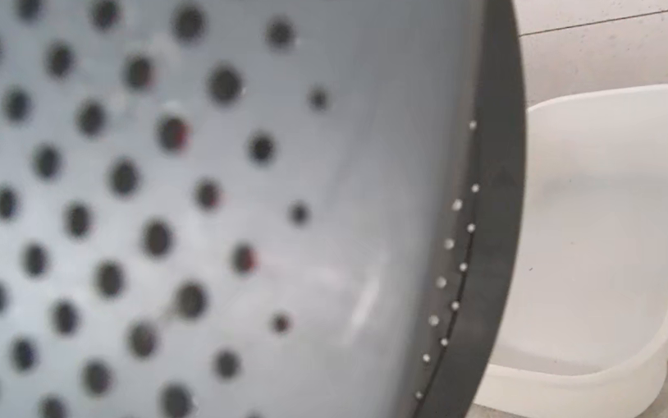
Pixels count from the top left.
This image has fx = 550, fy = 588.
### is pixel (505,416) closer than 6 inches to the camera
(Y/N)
N

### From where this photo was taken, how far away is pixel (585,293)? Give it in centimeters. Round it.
36 centimeters

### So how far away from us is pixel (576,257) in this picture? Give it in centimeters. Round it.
39 centimeters

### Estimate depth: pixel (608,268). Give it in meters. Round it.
0.37 meters

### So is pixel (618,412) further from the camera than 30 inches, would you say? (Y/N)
N

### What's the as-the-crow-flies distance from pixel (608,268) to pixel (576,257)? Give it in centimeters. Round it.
3 centimeters

